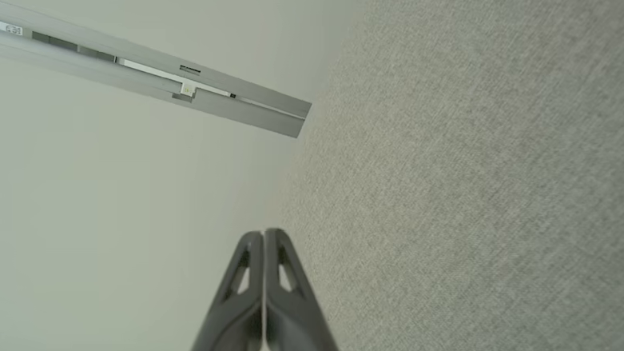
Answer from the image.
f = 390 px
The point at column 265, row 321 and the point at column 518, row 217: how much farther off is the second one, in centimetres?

approx. 9.2 cm

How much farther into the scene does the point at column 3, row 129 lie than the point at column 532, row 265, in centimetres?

approx. 47.6 cm

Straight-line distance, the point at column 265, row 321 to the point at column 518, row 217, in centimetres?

approx. 13.0 cm

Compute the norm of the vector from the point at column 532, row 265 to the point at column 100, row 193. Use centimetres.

approx. 77.9 cm

